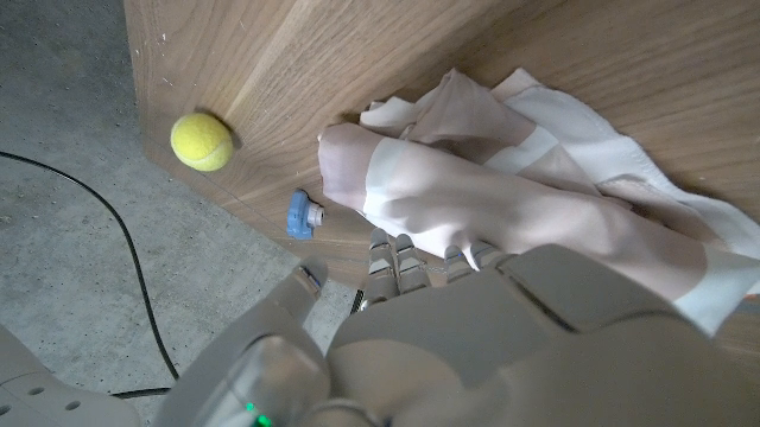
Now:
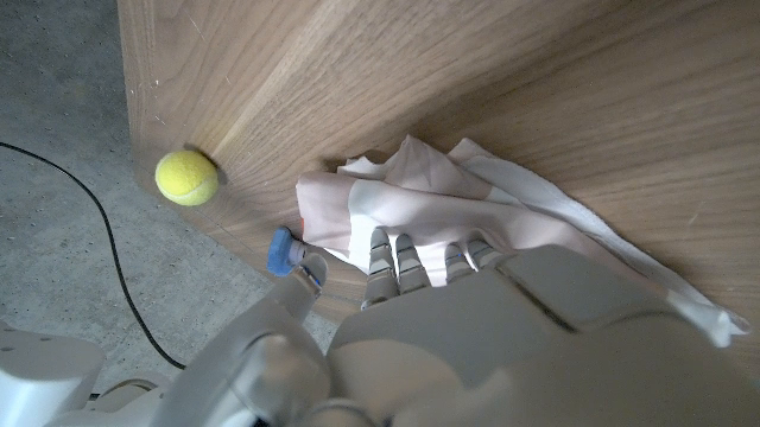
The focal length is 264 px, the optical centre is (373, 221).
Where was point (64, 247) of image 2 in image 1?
[86, 223]
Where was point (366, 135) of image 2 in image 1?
[395, 74]
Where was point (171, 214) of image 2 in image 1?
[183, 187]
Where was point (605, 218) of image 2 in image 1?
[652, 148]
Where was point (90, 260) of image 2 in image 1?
[113, 235]
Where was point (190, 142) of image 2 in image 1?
[201, 105]
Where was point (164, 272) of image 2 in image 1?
[183, 244]
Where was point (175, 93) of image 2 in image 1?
[184, 47]
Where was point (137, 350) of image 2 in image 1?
[167, 317]
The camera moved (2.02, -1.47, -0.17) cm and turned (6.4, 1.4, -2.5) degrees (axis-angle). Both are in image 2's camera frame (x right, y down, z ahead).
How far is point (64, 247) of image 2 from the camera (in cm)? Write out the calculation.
Match in image 1: (86, 223)
Lens distortion: small
Without the rotation = (86, 223) rotated by (-6.4, -1.4, 2.5) degrees = (70, 240)
Disparity in y = 240 - 247 = -7 px, too small to triangulate
Depth by eye ≈ 84.8 cm
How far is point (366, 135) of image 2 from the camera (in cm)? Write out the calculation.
Match in image 1: (395, 74)
Lens distortion: small, but non-square pixels can throw off triangulation
Depth by eye ≈ 20.2 cm
